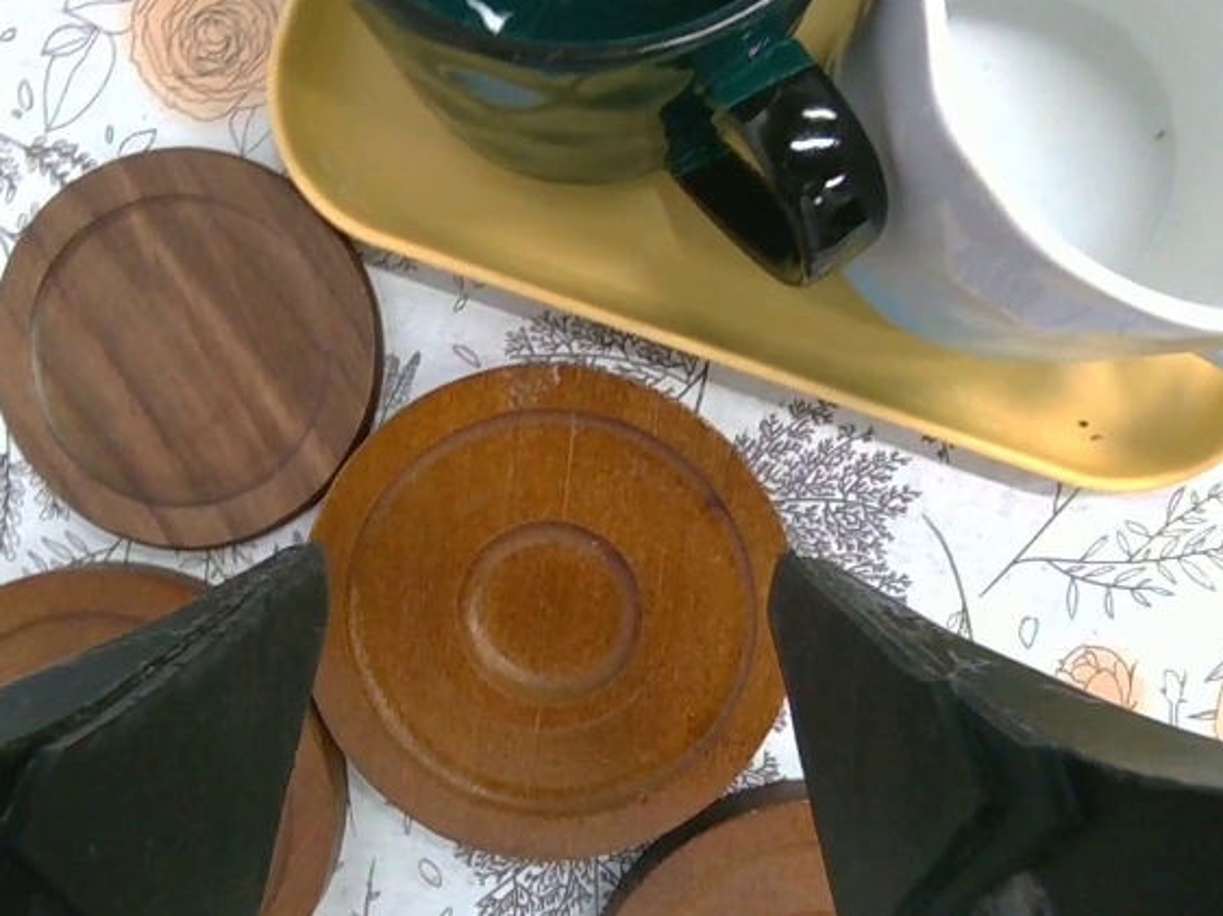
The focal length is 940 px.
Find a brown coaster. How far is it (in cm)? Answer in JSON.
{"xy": [188, 357], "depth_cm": 20.9}
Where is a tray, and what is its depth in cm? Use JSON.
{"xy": [612, 253], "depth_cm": 20.6}
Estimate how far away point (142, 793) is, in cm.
8.5
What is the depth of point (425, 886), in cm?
22.0
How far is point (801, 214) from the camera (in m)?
0.138
